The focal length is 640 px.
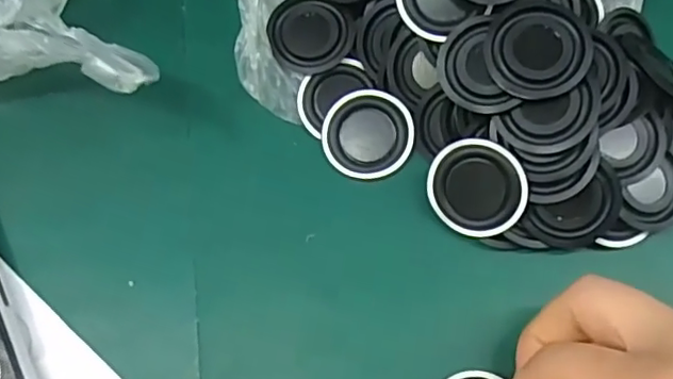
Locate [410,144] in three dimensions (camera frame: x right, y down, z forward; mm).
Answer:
(32, -19, 272)

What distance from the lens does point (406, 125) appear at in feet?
0.895

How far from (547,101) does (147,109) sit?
17.0cm

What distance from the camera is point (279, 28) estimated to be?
0.283 m

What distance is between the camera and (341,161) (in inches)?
10.78

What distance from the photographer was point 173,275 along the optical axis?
0.865 ft

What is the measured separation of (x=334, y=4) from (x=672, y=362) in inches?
7.74

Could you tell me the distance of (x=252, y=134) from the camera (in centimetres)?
28.2

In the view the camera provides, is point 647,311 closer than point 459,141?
Yes

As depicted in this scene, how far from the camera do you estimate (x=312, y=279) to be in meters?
0.262

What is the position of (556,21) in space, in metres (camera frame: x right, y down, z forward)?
(0.083, -0.064, 0.240)

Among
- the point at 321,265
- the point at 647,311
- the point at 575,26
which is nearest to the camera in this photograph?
the point at 647,311

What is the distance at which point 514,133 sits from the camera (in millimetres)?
242

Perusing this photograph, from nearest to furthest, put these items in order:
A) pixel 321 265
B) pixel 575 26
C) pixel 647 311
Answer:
1. pixel 647 311
2. pixel 575 26
3. pixel 321 265

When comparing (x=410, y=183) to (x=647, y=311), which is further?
(x=410, y=183)

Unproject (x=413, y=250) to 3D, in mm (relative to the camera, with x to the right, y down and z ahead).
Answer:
(32, 25, 261)

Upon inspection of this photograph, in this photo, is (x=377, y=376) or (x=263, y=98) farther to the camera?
(x=263, y=98)

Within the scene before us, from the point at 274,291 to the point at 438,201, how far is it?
2.98 inches

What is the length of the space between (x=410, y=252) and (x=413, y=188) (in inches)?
1.06

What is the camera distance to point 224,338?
25.6 centimetres

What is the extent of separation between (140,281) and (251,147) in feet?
0.239

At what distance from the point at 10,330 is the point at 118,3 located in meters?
0.157

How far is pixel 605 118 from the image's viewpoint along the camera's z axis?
24.2cm
